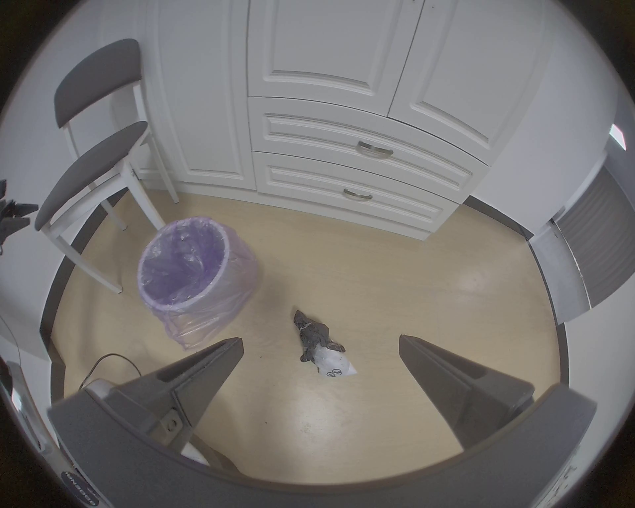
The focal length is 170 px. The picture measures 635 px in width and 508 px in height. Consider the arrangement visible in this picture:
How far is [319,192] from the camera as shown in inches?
24.98

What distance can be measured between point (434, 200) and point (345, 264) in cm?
41.6

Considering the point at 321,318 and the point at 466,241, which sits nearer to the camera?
the point at 321,318

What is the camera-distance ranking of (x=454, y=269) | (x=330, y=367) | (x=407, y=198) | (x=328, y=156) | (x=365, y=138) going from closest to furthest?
(x=330, y=367) → (x=365, y=138) → (x=328, y=156) → (x=407, y=198) → (x=454, y=269)

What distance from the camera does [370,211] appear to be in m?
0.668

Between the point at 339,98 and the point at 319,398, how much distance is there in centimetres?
81.2

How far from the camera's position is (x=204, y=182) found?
0.655 m

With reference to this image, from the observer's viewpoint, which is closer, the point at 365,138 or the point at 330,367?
the point at 330,367

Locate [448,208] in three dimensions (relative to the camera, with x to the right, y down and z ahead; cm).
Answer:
(51.7, -17.9, 56.4)

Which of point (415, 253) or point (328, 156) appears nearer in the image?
point (328, 156)

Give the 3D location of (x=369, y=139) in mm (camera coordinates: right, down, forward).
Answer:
(152, -335, 435)

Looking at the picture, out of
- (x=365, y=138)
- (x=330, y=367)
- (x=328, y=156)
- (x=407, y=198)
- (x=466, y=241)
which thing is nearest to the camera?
(x=330, y=367)

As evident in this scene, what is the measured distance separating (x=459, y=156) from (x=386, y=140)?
24.5cm

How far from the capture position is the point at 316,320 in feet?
1.675

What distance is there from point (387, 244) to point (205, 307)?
0.694 meters

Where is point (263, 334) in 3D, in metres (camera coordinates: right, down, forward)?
(-0.161, 0.236, 0.465)

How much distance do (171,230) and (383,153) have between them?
0.625 metres

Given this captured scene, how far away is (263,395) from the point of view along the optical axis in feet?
1.225

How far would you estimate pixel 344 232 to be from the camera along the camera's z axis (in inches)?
28.40

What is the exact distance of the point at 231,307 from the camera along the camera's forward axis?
339mm

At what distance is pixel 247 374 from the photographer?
39.7 cm

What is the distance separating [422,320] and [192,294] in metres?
0.700

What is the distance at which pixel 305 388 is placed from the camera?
1.310 ft
